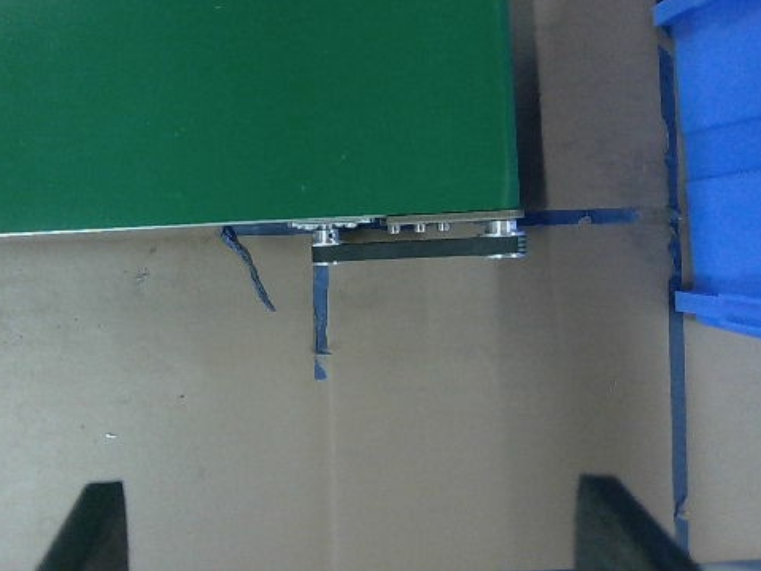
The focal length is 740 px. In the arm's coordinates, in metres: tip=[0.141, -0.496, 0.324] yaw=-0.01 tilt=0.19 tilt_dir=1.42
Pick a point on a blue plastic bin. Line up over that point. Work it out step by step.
Blue plastic bin: pixel (728, 13)
Spot straight below the gripper: (300, 353)
Error right in the picture ≈ 0.248 m
Error up in the picture ≈ 0.196 m
Picture right, in the arm's axes = (cos(yaw), sin(yaw)) = (cos(-0.01), sin(-0.01)) = (1.000, -0.010)
Picture up, in the arm's axes = (-sin(yaw), cos(yaw)) = (0.010, 1.000)
Move = error right * picture right + error up * picture up = 0.248 * (1.000, -0.010) + 0.196 * (0.010, 1.000) = (0.250, 0.194) m
Goal = tip + move = (0.141, -0.496) + (0.250, 0.194) = (0.391, -0.302) m
Length of the move = sqrt(0.250^2 + 0.194^2) = 0.316 m
Lined up to begin with (within 0.02 m)? 0.316 >= 0.02, so no
